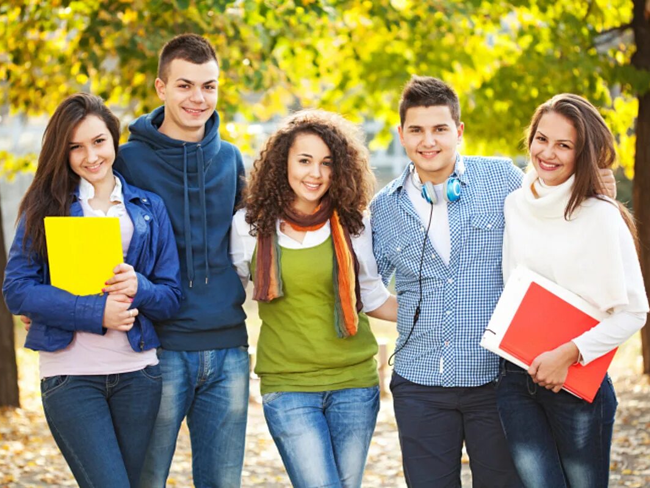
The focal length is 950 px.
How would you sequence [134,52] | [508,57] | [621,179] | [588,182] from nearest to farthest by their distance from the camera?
[588,182] < [134,52] < [508,57] < [621,179]

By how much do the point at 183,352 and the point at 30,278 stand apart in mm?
761

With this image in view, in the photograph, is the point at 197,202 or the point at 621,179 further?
the point at 621,179

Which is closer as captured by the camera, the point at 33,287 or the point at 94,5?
the point at 33,287

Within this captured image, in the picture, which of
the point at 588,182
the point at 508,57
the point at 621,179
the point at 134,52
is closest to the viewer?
the point at 588,182

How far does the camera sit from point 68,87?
35.6 ft

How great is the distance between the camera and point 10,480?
6685 millimetres

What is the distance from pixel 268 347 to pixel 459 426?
0.91 m

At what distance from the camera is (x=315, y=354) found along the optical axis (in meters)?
4.18

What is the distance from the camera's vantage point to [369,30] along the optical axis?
11506mm

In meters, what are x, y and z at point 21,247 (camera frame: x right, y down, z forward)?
(-1.26, 0.01, 3.96)

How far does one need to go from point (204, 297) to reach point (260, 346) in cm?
34

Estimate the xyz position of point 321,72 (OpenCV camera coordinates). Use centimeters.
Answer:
(-5, -218, 1210)

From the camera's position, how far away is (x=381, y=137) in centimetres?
1279

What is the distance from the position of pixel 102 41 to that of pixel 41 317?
5.64 meters

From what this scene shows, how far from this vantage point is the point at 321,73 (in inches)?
469

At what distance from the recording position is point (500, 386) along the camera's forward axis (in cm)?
398

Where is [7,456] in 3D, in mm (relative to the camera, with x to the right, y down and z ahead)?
(-2471, 1651, 7377)

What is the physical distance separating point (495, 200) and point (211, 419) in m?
1.64

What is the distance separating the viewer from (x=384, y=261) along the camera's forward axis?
14.5 feet

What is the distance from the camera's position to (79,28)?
10.1 m

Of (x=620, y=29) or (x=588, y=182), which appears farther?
(x=620, y=29)

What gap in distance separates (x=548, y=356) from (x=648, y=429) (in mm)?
4805
